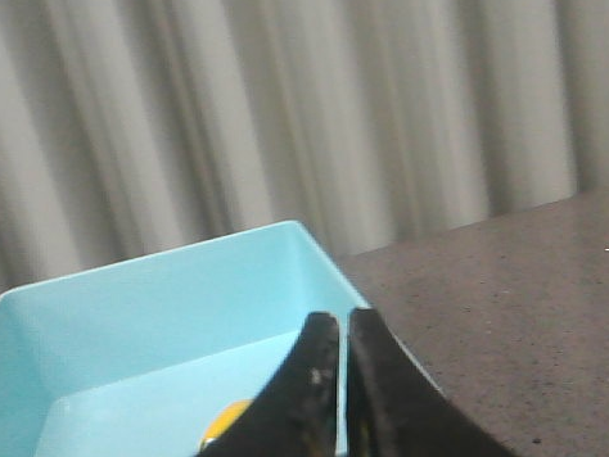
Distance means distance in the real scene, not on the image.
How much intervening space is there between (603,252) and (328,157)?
0.312 metres

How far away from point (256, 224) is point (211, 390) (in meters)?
0.256

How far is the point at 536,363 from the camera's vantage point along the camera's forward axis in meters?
0.464

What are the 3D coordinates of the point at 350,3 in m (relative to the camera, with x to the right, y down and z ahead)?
(0.049, -0.244, 0.678)

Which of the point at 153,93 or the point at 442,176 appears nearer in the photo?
the point at 153,93

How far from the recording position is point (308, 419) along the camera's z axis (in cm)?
7.6

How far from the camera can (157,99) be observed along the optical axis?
2.197 ft

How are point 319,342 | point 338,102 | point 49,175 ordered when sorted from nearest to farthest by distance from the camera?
1. point 319,342
2. point 49,175
3. point 338,102

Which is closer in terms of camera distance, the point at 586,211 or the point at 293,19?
the point at 293,19

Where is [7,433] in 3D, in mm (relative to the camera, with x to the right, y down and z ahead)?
(-193, 133, 431)

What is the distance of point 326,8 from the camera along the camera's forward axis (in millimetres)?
668

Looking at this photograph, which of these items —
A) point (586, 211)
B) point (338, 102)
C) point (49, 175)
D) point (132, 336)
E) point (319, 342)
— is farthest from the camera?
point (586, 211)

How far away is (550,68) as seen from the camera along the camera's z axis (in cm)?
72.7

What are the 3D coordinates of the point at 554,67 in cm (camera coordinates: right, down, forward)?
(29.3, -18.9, 72.8)

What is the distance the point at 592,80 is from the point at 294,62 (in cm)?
36.4

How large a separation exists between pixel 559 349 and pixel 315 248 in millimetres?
202

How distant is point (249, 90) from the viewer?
676mm

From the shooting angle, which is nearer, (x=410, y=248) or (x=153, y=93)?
(x=153, y=93)

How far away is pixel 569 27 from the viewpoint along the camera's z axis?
735 mm

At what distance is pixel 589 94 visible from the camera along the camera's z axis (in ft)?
2.487

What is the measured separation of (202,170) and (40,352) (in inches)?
10.76

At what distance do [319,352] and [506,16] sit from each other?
2.360ft

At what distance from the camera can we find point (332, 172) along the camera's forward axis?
0.736 metres
